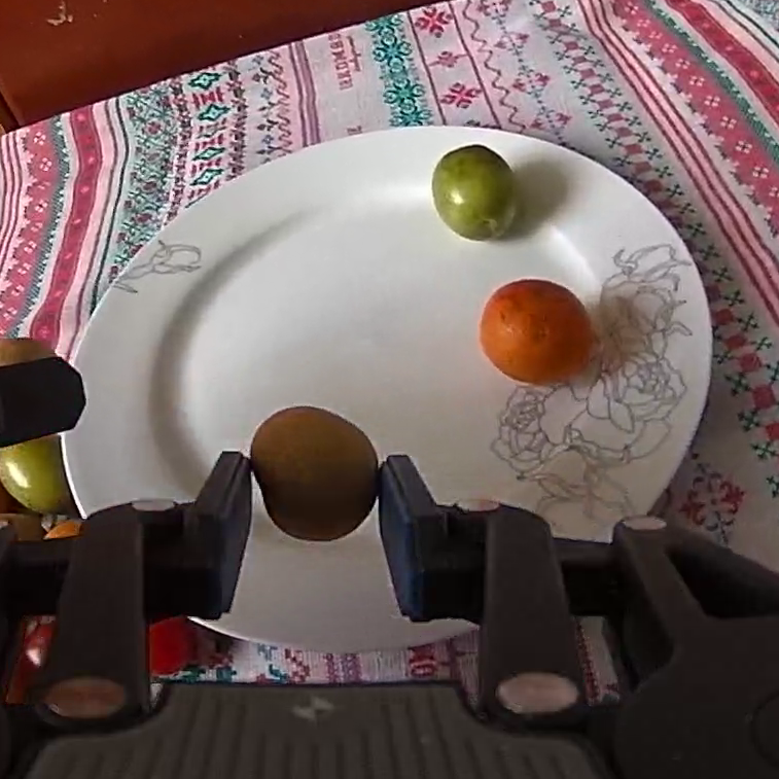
Query: After a pan to centre the small orange located at x=535, y=326 that stops halfway, on which side of centre does the small orange located at x=535, y=326 remain, left or right?
Result: Right.
Query: Turn this picture through a full turn: is the small orange located at x=535, y=326 then on the left or right of it?
Result: Right.
